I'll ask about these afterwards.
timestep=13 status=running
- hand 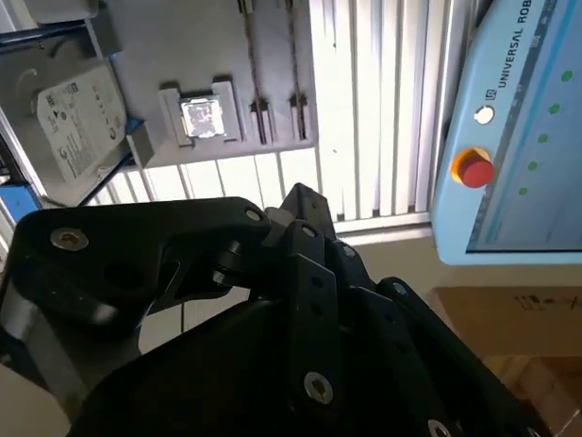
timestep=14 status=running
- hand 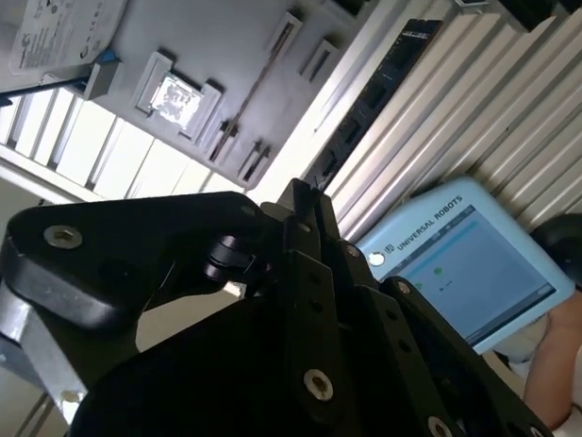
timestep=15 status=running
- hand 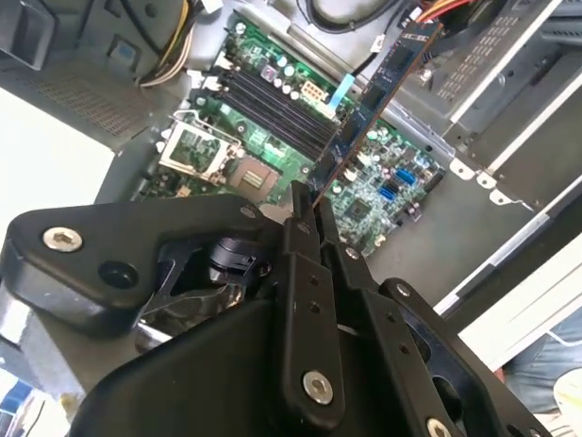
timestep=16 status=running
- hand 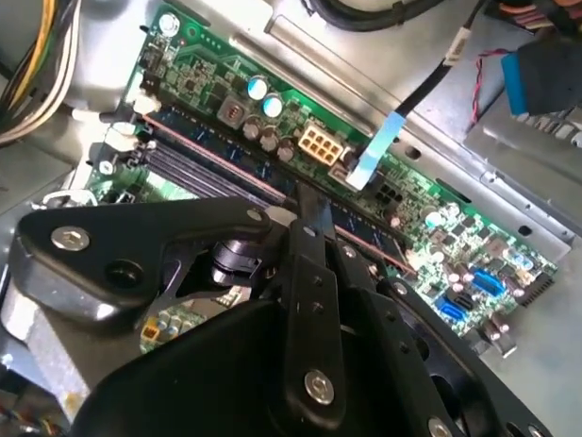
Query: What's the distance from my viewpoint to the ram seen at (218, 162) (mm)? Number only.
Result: 153
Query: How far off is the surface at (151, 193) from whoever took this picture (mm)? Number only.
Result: 187
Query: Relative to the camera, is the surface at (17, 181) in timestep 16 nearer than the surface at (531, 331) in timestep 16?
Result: Yes
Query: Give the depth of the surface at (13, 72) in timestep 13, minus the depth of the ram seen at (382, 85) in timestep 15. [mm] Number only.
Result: 64
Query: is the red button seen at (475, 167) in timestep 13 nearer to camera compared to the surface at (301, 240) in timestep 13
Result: No
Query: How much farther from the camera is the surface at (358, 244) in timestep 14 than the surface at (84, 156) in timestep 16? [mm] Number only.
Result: 202
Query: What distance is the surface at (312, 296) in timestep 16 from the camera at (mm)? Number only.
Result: 86
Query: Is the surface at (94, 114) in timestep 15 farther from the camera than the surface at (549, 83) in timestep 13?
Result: No
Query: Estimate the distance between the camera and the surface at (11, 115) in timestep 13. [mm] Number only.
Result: 201
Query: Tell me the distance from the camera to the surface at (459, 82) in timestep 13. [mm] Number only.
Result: 343
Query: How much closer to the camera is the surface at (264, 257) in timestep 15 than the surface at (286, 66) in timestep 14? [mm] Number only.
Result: 214
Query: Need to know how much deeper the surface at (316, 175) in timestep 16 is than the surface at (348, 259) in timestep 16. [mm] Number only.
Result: 57
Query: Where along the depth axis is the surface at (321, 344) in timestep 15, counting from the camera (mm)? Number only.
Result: 72
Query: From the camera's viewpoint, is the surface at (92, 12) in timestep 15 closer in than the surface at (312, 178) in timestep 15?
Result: No
